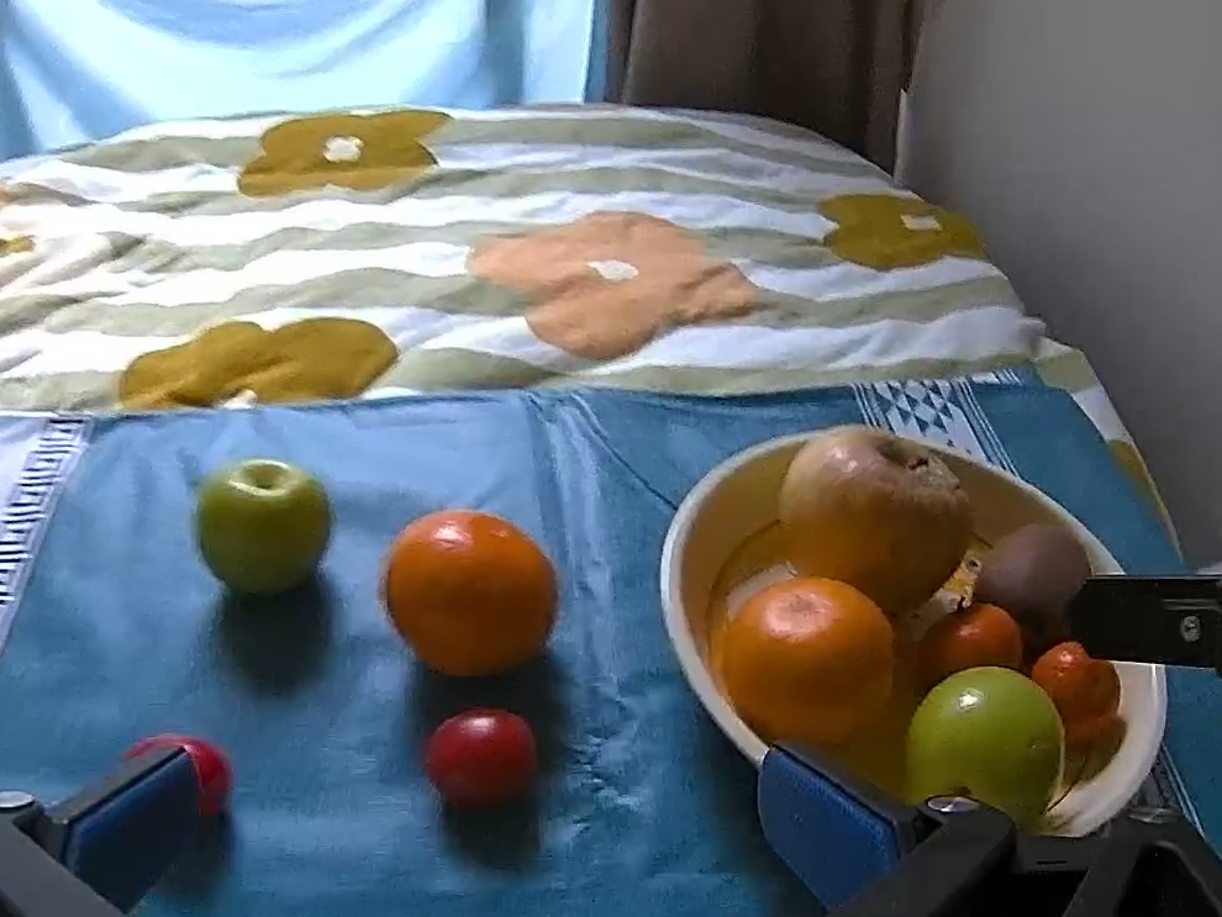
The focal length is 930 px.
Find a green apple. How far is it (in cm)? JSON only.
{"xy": [263, 510], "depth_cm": 32.6}
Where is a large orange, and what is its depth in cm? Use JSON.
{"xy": [469, 594], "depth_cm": 29.8}
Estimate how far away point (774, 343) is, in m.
0.826
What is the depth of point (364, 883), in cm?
26.6
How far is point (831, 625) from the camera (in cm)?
27.1
